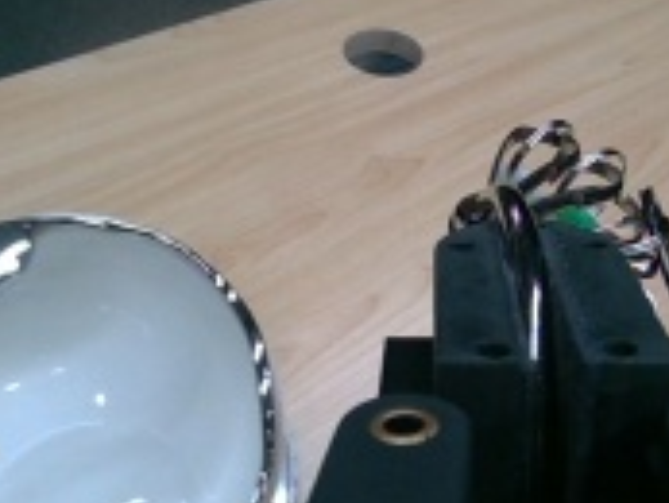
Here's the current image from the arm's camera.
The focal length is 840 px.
What's the spatial distance between pixel (48, 21) and the white bowl at (5, 419)?
Answer: ~1452 mm
Distance between pixel (257, 265) and pixel (400, 17) please
Answer: ~229 mm
Depth reading at pixel (257, 265)?
Answer: ~400 mm
What is the direct line distance between pixel (427, 1) and pixel (330, 207)?
Answer: ~207 mm
100 mm — is the white bowl at (5, 419) closer than that to the camera? Reply YES or NO.
Answer: NO
